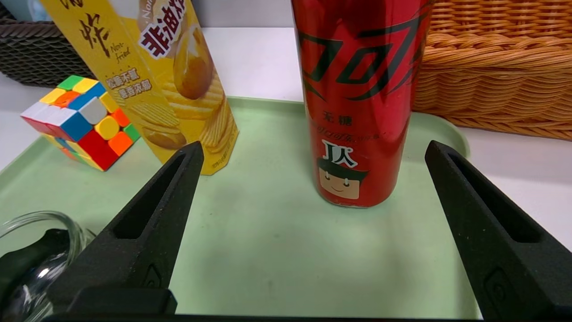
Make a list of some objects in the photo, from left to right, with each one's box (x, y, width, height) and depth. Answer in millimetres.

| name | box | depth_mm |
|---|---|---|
| green tray | [0, 97, 477, 221] | 196 |
| black woven basket | [0, 3, 95, 84] | 299 |
| clear glass cup | [0, 211, 95, 111] | 173 |
| colorful puzzle cube | [21, 76, 118, 95] | 225 |
| yellow snack box | [42, 0, 196, 174] | 154 |
| red soda can | [292, 0, 140, 207] | 110 |
| brown wicker basket | [415, 0, 157, 140] | 151 |

